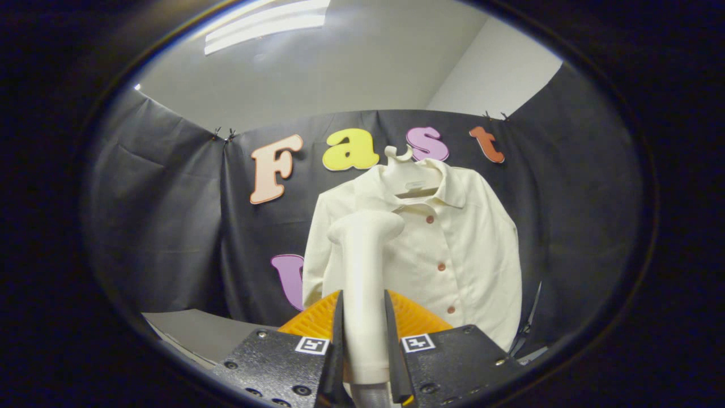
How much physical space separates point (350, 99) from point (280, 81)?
90.2cm

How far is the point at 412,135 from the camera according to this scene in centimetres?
79.1

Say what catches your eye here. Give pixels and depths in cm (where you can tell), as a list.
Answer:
- grey tabletop [198,334]
- cream button-up shirt [453,249]: 30.4 cm
- pale hanger [402,165]
- white garment steamer [362,272]: 13.3 cm

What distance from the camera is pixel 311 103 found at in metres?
1.792

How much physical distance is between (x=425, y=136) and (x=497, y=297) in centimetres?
80.7

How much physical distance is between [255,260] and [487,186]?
814mm

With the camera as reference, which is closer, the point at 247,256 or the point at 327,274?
the point at 327,274

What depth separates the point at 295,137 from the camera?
72.9 centimetres

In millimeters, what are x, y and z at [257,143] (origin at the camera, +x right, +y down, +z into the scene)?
(-550, -395, 759)

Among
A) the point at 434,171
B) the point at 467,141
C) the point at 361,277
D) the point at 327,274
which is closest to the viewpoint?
the point at 361,277

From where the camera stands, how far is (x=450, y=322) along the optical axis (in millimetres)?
243

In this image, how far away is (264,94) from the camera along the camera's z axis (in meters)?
1.410

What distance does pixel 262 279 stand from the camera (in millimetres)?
594

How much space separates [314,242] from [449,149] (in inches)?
30.63

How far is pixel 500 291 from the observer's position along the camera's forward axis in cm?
26.7

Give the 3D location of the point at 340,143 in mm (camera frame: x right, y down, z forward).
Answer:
(-117, -345, 760)

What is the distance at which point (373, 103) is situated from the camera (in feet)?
6.620

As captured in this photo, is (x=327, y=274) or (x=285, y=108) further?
(x=285, y=108)
